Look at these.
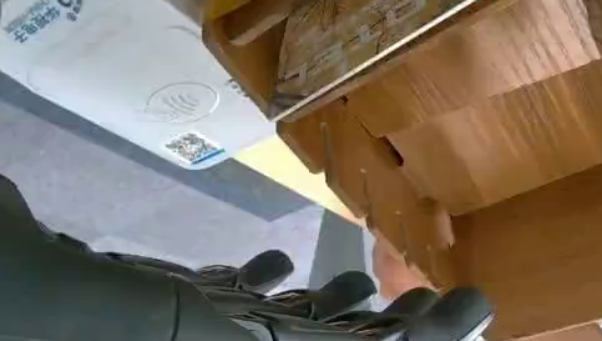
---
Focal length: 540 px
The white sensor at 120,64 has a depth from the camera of 221 mm.
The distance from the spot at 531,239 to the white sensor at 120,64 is 187 mm.
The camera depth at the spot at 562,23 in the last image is 155 mm.
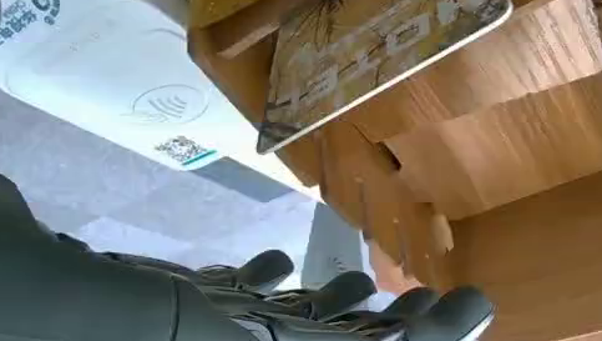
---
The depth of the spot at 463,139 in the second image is 213 mm.
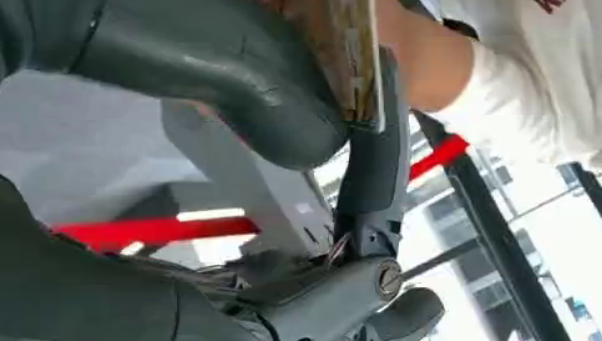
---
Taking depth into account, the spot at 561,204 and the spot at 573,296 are 526 mm apart.
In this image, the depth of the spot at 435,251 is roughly 3394 mm.
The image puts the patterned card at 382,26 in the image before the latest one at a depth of 106 mm.
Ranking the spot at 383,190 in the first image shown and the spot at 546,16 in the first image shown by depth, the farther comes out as the spot at 383,190 in the first image shown.
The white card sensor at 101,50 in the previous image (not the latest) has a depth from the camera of 203 mm.
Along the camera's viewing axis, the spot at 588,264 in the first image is 208 mm out.
